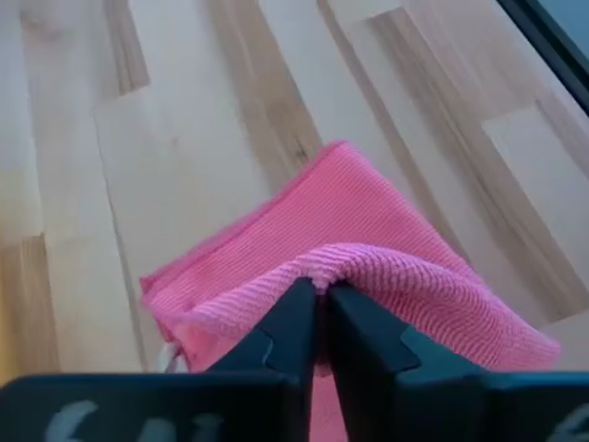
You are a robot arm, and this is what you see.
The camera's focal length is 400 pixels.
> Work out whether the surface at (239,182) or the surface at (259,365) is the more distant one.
The surface at (239,182)
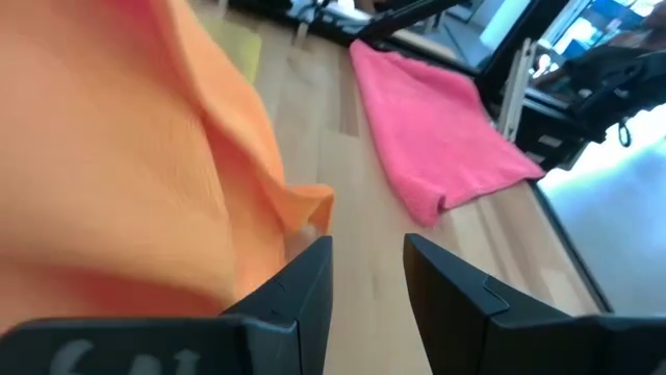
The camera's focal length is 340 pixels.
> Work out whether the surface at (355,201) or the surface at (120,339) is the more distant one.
The surface at (355,201)
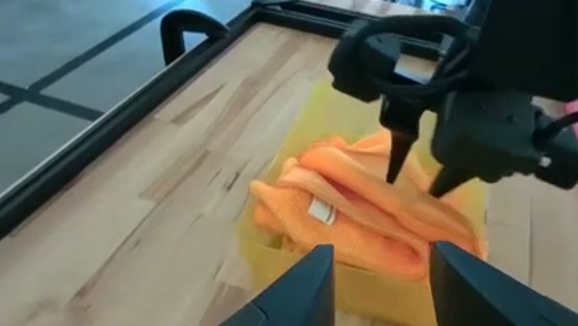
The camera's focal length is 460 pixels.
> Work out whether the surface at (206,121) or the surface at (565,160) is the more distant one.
The surface at (206,121)
